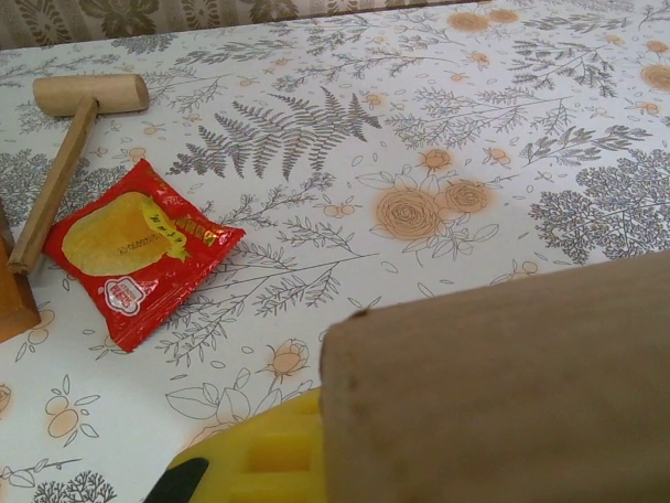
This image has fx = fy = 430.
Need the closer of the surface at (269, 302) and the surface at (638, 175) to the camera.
The surface at (269, 302)

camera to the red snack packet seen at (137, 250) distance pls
23.3 cm

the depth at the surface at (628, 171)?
29.3 cm

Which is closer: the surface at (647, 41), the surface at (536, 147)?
The surface at (536, 147)

